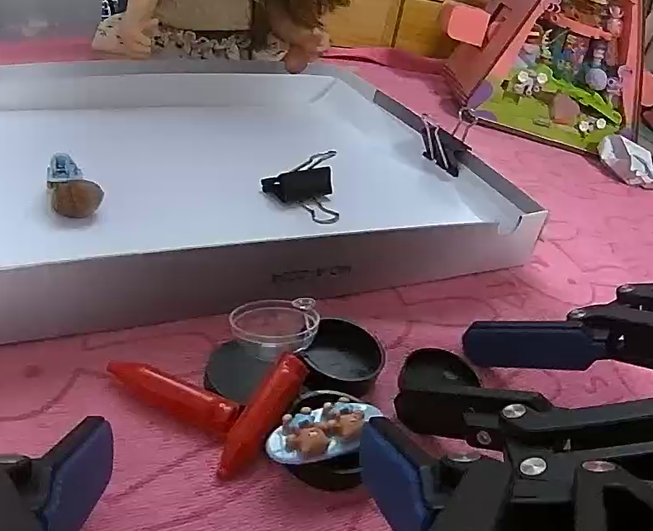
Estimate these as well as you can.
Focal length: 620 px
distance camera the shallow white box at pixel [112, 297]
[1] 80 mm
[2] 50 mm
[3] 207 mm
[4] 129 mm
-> [3] 207 mm
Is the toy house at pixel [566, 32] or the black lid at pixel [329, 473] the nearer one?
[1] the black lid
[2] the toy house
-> [1] the black lid
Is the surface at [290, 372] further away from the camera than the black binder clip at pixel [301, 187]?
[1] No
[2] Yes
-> [1] No
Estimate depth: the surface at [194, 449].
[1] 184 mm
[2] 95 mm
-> [1] 184 mm
